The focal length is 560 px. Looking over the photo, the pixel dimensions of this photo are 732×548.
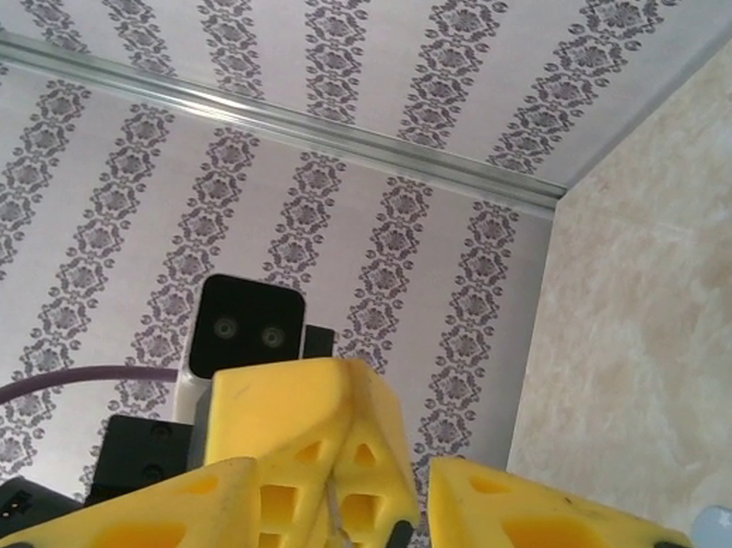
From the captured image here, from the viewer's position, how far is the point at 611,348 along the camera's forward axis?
507 millimetres

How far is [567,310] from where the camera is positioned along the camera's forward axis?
24.96 inches

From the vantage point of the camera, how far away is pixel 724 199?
0.403 meters

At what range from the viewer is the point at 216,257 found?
78.2 cm

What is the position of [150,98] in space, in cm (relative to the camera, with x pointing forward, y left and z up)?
(82.6, 32.7, 26.7)

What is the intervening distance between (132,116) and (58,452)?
0.489m

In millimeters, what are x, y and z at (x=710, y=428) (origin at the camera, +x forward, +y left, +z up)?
(350, -213, -96)

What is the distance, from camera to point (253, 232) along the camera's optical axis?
2.612ft

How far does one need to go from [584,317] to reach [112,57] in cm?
73.5

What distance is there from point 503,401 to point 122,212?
0.596 meters

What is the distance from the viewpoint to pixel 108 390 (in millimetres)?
720

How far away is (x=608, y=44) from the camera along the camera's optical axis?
1.802 feet

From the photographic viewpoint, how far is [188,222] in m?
0.791

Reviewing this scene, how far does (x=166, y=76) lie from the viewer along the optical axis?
0.817m

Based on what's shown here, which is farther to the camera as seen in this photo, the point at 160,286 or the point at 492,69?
the point at 160,286

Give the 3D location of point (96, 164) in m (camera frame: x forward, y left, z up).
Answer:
(0.800, 0.397, 0.161)

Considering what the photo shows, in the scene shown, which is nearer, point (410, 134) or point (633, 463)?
point (633, 463)

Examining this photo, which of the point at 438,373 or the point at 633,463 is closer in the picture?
the point at 633,463

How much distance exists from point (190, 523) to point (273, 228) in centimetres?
74.8

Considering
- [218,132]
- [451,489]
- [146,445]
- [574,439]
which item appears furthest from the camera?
[218,132]

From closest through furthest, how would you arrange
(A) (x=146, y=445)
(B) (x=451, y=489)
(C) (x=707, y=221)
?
1. (B) (x=451, y=489)
2. (A) (x=146, y=445)
3. (C) (x=707, y=221)

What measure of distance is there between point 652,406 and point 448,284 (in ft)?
1.325

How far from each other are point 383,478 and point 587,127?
2.148ft
